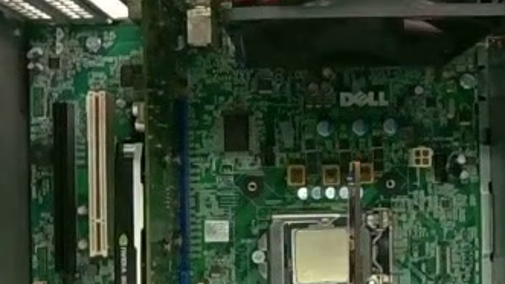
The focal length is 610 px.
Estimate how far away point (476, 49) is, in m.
0.334
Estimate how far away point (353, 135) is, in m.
0.331
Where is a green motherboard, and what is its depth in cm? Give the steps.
Pixel: (246, 158)
Edges: (32, 247), (480, 245)
Apparent size = √((480 − 32)² + (247 − 245)²) = 448 px
Actual size ≈ 24.4 cm
Depth = focal length × actual size ÷ apparent size = 610 × 24.4 ÷ 448 = 33.2 cm
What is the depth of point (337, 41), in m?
0.239
